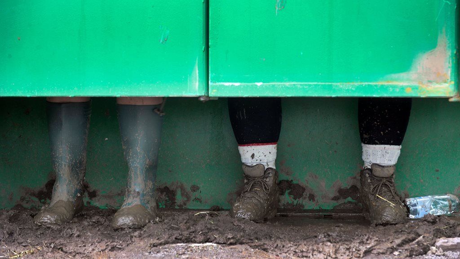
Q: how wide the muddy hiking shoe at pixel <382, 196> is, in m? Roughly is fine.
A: 0.1m
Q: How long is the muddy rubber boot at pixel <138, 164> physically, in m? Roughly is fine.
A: 0.3m
